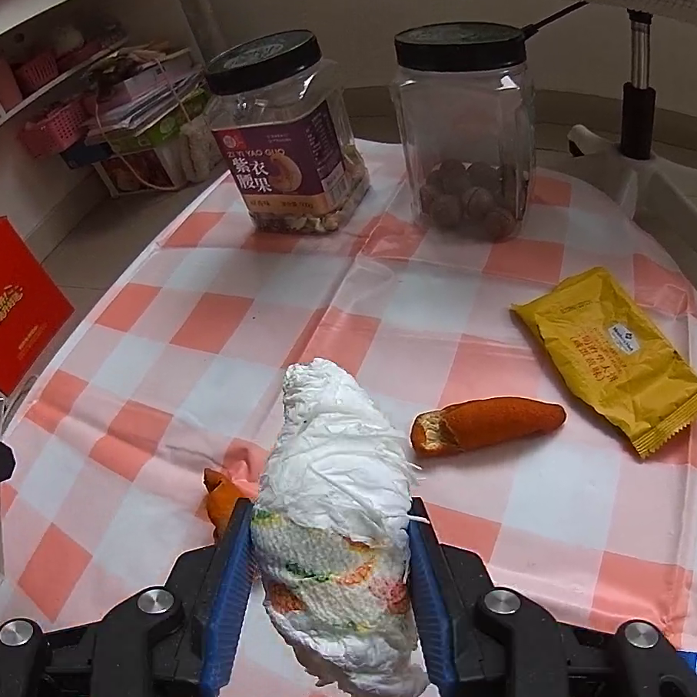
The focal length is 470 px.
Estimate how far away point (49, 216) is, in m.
1.16
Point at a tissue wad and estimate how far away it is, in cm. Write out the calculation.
Location: (330, 527)
Edge pixels: (253, 544), (406, 536)
Size in the image = sqrt((406 - 253)^2 + (544 - 536)^2) = 153 px
Real size ≈ 3.5 cm
Depth = focal length * real size / size in the image = 470 * 3.5 / 153 = 10.8 cm
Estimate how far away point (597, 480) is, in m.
0.22
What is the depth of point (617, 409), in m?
0.23
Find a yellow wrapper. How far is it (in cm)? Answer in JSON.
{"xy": [615, 361], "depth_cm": 24.2}
